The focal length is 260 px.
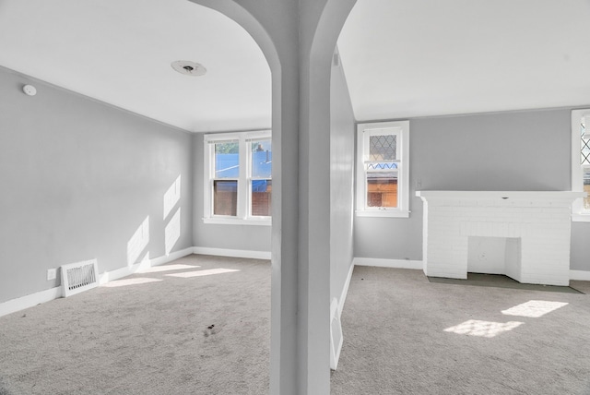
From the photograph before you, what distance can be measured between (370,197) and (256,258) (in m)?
2.28

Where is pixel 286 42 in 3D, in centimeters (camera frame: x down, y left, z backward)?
(-71, 4, -122)

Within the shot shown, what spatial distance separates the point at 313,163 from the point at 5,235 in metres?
3.23

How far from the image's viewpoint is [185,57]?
2.48m

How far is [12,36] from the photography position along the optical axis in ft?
6.88

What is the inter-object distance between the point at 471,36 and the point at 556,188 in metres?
3.02

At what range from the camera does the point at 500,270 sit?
3941 millimetres

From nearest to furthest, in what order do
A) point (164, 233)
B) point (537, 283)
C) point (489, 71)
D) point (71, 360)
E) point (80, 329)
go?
point (71, 360) < point (80, 329) < point (489, 71) < point (537, 283) < point (164, 233)

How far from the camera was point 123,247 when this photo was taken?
3.78 m

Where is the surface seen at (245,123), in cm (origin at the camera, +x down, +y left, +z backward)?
(-131, 87, -466)

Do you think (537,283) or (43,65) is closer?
(43,65)

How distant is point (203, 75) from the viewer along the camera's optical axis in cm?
287

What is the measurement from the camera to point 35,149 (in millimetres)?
2801

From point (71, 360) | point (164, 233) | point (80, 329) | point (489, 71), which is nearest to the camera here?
point (71, 360)

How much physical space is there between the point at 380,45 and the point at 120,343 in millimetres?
3210

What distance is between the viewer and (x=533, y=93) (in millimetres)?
3258

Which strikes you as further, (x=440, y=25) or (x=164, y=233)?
(x=164, y=233)

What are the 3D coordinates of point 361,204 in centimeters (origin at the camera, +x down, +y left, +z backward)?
(12, -111, -440)

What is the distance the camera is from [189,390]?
156 centimetres

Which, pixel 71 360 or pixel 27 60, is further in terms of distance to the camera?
pixel 27 60

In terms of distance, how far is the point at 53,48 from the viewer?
2.27 m

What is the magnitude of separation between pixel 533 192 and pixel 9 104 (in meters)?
6.08

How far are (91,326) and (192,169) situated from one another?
128 inches
